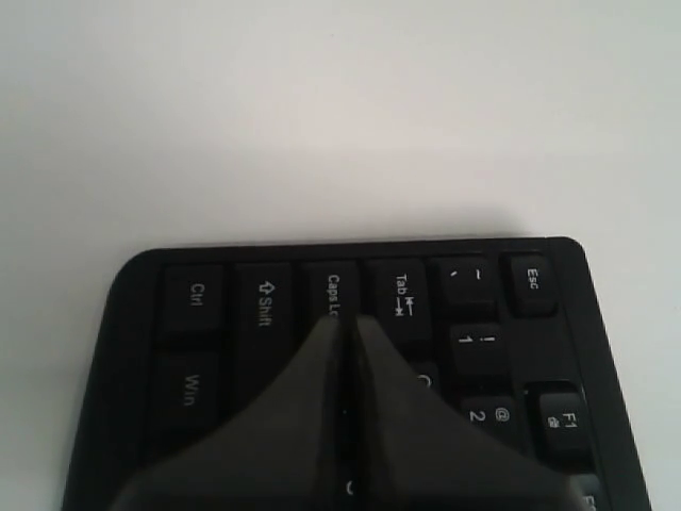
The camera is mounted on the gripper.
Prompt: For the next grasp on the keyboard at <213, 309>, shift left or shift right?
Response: left

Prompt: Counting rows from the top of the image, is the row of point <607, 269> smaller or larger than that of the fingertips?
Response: smaller

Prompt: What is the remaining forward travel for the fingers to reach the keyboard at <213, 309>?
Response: 2.4 centimetres

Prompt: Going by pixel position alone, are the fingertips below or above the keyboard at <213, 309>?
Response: below

